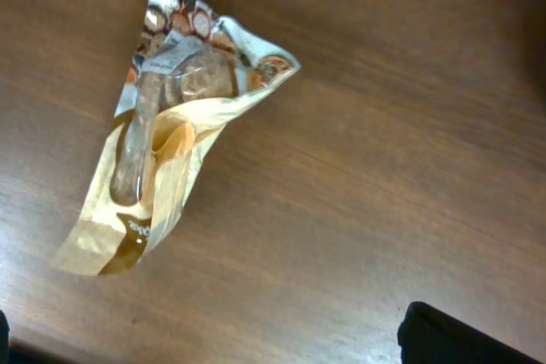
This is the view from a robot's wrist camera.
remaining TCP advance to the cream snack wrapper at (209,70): 16.6cm
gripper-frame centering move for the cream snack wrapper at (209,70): 0.7cm left / 4.6cm up
